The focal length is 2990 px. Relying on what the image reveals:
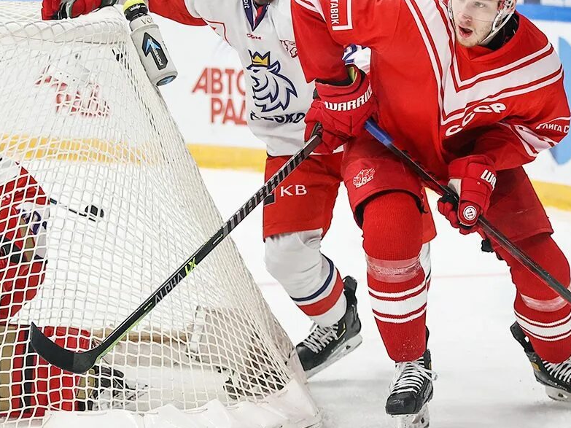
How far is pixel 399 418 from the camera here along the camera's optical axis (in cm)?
674

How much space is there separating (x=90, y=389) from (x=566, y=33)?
6276 mm

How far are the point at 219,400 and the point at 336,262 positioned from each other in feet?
13.7

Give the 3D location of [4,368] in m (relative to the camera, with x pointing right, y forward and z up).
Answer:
(-0.62, 6.57, -0.34)

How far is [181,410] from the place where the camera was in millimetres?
6526

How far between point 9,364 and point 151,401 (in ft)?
1.07

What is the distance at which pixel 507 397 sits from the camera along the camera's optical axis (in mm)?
7391

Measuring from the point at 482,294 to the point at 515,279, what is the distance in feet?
8.79

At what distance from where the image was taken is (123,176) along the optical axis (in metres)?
6.90

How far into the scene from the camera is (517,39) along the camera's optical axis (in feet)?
21.5

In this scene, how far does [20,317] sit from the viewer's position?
666 cm

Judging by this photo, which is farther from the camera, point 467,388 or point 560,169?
point 560,169

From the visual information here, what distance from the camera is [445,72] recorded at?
21.6 ft

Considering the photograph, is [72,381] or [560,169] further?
[560,169]

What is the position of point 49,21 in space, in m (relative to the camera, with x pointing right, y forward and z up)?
(-0.51, 6.50, 0.42)

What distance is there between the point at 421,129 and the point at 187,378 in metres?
0.78

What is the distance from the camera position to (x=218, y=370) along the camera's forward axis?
6.82 meters

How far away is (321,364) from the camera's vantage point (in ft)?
25.7

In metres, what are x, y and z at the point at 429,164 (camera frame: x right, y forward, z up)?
(0.34, 6.96, 0.12)

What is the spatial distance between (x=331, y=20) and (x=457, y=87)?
33 cm
